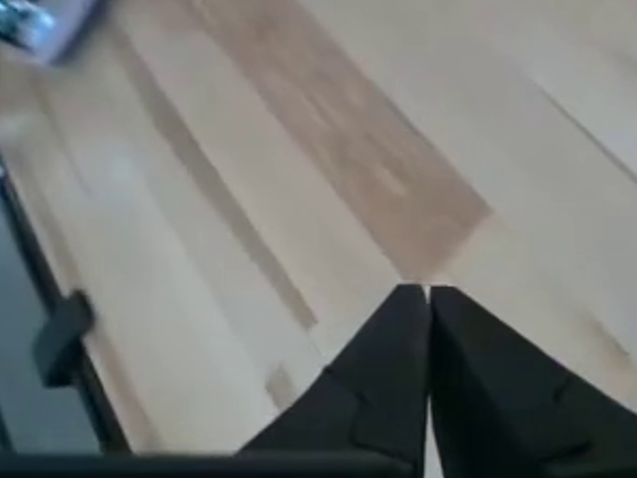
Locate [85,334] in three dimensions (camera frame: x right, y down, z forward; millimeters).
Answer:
(-134, 55, 419)

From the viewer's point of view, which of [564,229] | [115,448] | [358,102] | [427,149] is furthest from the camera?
[115,448]

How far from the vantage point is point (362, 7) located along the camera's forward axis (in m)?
0.302

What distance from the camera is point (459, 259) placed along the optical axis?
263 millimetres

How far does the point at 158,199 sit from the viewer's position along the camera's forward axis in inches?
15.15

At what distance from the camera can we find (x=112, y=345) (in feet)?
1.316

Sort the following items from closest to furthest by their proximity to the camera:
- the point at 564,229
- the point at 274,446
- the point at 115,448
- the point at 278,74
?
the point at 274,446, the point at 564,229, the point at 278,74, the point at 115,448

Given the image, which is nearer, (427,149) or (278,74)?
(427,149)

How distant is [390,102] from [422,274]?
7.3 cm

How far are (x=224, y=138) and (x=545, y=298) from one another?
183mm

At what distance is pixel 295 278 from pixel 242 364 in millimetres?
52

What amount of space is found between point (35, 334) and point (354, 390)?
1.385ft

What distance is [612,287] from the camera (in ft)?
0.739

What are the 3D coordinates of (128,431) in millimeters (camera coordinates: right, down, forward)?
(-101, 102, 387)

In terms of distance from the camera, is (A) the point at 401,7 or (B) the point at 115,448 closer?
(A) the point at 401,7

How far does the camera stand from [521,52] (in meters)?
0.251

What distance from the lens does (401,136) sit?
28.4cm

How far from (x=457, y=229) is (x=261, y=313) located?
10.8 cm

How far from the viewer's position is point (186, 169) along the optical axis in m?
0.371

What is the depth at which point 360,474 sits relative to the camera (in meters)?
0.035

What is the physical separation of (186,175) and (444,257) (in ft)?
0.528

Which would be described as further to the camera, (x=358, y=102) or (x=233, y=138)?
(x=233, y=138)

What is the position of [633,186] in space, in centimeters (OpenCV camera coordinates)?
(10.4, -1.7, 22.2)
